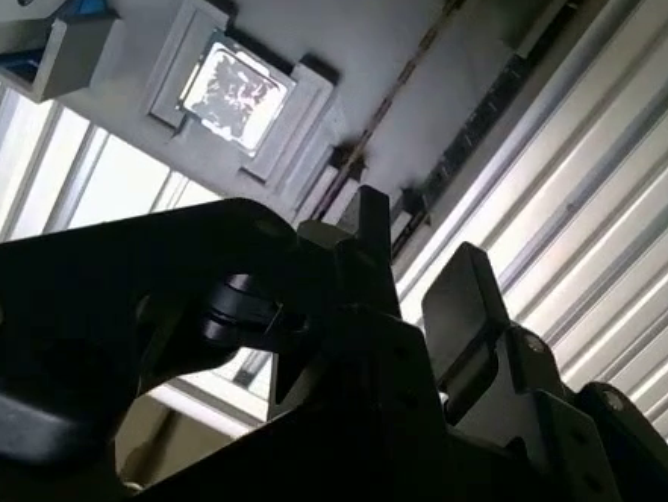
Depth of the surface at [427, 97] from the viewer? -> roughly 247 millimeters
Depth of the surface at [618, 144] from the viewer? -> roughly 254 millimeters
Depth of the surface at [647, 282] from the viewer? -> roughly 280 millimeters
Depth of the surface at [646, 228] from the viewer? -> roughly 268 millimeters
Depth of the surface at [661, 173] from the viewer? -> roughly 257 millimeters
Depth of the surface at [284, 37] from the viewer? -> roughly 245 millimeters
